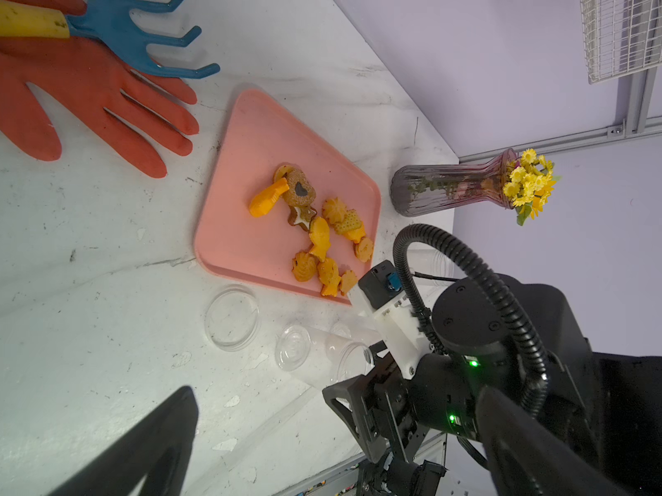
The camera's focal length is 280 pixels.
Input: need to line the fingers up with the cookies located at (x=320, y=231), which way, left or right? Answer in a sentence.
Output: The side of the gripper that the cookies located at (x=320, y=231) is on is the left.
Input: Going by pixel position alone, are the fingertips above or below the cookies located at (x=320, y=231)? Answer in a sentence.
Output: The fingertips appear below the cookies located at (x=320, y=231) in the picture.
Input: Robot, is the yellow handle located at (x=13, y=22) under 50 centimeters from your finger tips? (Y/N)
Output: Y
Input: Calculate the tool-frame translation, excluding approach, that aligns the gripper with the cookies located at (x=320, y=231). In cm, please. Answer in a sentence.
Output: Aligning the claw with the cookies located at (x=320, y=231) in the tool frame takes 3.0 centimeters left and 8.2 centimeters down.
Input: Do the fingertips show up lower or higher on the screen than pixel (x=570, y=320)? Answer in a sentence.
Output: The fingertips are lower in the photo.
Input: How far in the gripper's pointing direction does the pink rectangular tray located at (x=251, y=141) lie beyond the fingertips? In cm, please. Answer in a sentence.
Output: The approach depth from the fingertips to the pink rectangular tray located at (x=251, y=141) is about 30.4 centimeters.
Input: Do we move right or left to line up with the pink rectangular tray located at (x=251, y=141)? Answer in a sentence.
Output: Compared with the jaws, the pink rectangular tray located at (x=251, y=141) is off to the left.
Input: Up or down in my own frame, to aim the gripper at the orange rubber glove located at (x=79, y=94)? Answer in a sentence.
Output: For pointing at the orange rubber glove located at (x=79, y=94), the required vertical shift in gripper coordinates is up.
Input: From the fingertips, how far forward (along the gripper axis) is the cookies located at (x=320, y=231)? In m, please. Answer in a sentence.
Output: The forward offset of the cookies located at (x=320, y=231) from the gripper's fingertips along the approach axis is 0.315 meters.
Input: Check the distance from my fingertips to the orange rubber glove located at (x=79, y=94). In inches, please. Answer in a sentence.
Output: From the fingertips, the distance to the orange rubber glove located at (x=79, y=94) comes to 11.6 inches.
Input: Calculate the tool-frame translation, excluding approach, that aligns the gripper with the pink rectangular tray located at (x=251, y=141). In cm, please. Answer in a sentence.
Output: Aligning the claw with the pink rectangular tray located at (x=251, y=141) in the gripper frame takes 11.2 centimeters left and 3.8 centimeters up.
